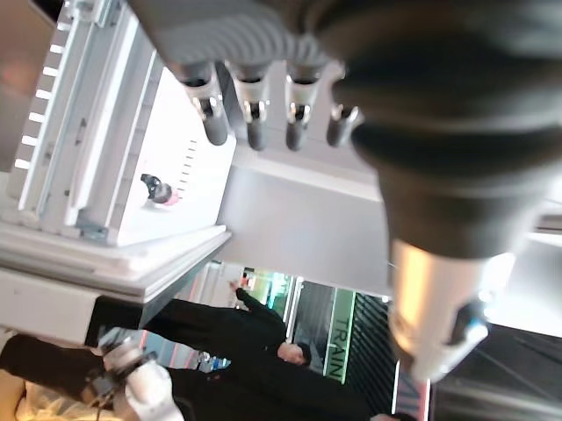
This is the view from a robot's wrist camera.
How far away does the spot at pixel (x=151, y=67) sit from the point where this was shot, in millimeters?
300 mm
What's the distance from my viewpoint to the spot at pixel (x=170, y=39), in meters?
0.072 m
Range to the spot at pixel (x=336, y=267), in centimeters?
78.0 cm
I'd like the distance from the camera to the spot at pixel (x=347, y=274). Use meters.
0.781 m
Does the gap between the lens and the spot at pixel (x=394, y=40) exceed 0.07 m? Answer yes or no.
No
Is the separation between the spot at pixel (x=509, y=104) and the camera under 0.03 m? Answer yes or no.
No
